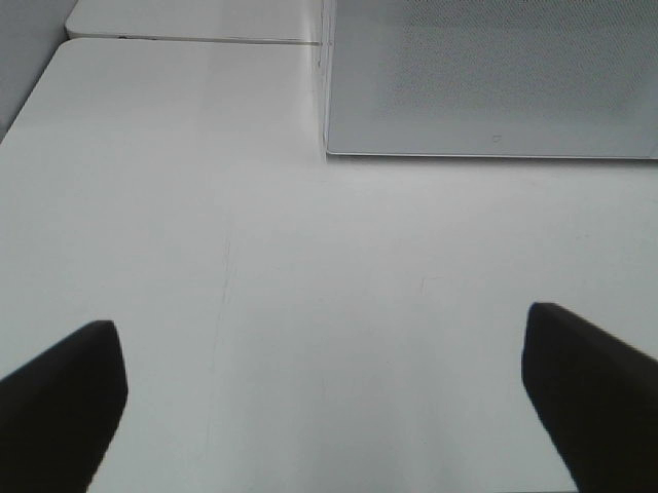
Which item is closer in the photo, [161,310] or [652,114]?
[161,310]

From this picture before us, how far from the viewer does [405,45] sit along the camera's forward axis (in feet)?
1.421

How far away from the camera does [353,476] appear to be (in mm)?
334

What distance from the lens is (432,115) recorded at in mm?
492

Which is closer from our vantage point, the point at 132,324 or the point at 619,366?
the point at 619,366

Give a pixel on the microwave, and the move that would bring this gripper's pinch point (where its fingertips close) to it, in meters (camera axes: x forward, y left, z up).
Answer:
(483, 83), offset (0.346, -0.143, 0.160)

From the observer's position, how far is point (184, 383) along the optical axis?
0.371 metres

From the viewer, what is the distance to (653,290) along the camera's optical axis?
1.458 feet

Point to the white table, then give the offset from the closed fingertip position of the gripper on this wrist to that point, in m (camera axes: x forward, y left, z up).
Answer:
(309,227), offset (0.356, 0.016, 0.029)

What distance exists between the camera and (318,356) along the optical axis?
389 millimetres

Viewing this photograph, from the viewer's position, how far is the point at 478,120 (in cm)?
49.9

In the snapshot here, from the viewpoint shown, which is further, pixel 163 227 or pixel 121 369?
pixel 163 227

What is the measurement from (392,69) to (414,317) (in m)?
0.217

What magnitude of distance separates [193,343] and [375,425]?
0.490 feet

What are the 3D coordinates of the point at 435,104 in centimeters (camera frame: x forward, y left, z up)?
(48.2, -10.3, 11.4)

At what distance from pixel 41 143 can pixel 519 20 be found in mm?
481

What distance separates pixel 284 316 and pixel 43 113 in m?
0.381

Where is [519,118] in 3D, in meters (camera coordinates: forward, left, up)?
(0.500, -0.189, 0.103)

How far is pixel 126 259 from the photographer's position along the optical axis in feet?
1.451
